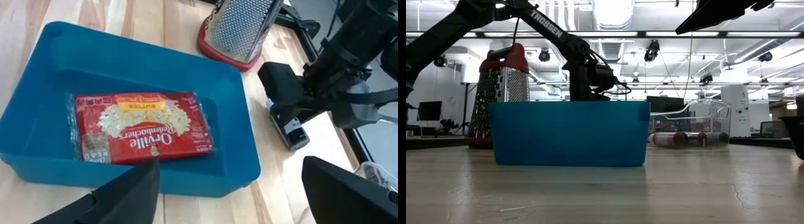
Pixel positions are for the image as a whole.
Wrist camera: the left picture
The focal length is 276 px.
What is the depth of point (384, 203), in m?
0.067
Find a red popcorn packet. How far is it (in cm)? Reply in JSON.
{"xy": [146, 127], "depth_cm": 34.0}
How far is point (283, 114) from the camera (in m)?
0.431
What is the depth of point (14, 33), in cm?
37.1
